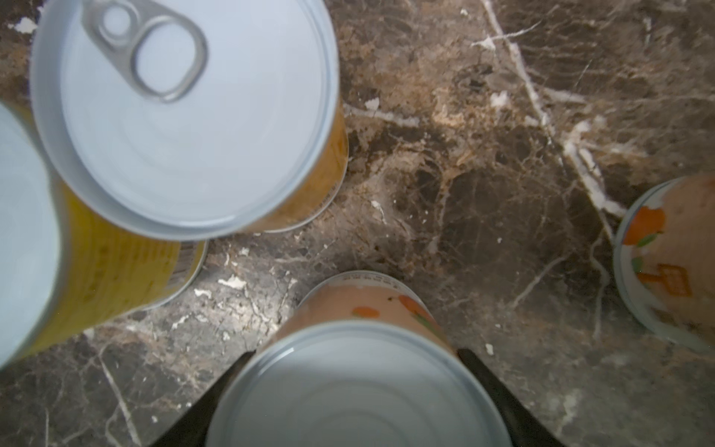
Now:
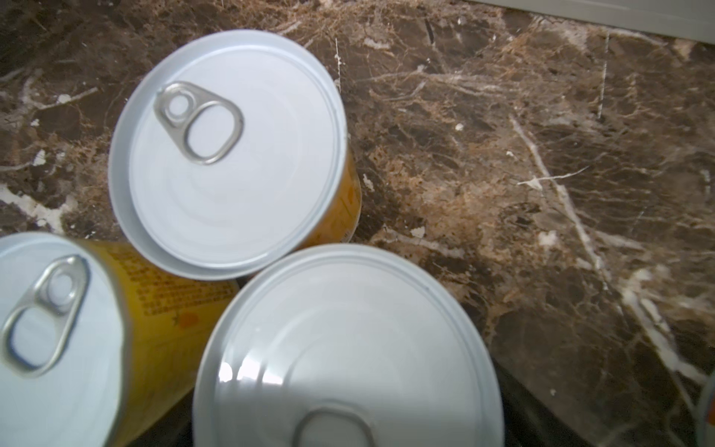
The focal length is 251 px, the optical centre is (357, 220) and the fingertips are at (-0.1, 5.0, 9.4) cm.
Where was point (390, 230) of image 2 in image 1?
[345, 104]
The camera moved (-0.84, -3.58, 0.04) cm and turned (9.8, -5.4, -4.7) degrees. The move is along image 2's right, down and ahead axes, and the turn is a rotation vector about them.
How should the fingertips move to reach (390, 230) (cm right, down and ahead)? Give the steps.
Match in image 1: (345, 104)
Lens distortion: small, but non-square pixels can throw off triangulation
Depth by eye ≈ 12.9 cm
Right of the camera = (x − centre x) × depth ÷ focal length = (390 − 357) × 12.9 ÷ 251 = 1.7 cm
Down from the camera = (y − centre y) × depth ÷ focal length = (230 − 220) × 12.9 ÷ 251 = 0.5 cm
From the fingertips = (right, down, depth) − fingertips = (1.7, 0.5, 12.9) − (-0.1, 5.0, 9.4) = (1.8, -4.5, 3.5) cm
Between the fingers? no
